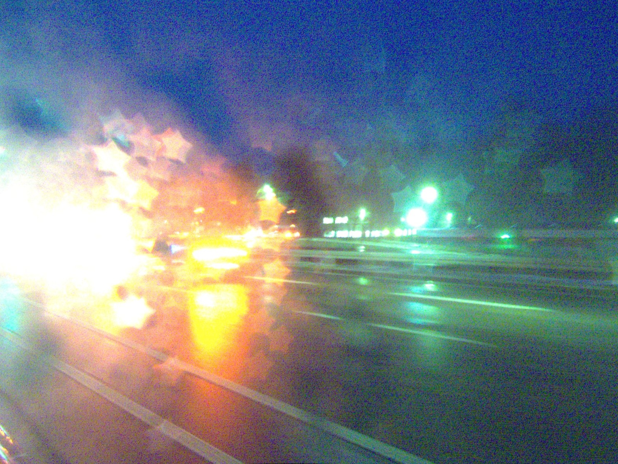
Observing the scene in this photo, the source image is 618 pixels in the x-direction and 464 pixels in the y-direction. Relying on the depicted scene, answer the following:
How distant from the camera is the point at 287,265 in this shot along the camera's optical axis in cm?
1769

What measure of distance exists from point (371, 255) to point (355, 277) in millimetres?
1498

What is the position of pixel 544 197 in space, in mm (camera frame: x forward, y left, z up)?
(35299, -20927, 2954)

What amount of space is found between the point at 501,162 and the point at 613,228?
35234mm

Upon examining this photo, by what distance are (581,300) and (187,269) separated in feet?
34.2

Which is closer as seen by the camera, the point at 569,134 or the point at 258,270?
the point at 258,270

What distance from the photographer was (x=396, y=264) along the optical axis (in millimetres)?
15297

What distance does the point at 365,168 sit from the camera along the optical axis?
178 ft

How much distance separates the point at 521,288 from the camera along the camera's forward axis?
11279 millimetres

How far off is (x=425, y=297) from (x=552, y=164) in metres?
35.0

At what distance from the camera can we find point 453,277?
502 inches

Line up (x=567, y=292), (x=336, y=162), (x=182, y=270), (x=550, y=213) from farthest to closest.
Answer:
(x=550, y=213)
(x=336, y=162)
(x=182, y=270)
(x=567, y=292)

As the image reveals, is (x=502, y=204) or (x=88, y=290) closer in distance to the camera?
(x=88, y=290)

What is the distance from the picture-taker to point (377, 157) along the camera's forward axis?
53647 mm

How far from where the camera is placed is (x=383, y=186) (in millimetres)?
56827

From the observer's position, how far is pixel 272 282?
12268mm

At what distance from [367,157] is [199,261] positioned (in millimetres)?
45809

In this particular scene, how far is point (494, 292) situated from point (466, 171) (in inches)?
707

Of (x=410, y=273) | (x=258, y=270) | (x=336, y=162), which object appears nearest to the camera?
(x=410, y=273)

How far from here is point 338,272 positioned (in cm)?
1557

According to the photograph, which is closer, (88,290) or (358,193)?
(88,290)

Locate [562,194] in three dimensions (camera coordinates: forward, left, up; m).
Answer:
(36.82, -23.50, 3.40)

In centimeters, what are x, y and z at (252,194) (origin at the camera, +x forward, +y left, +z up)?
(4317, 643, 411)
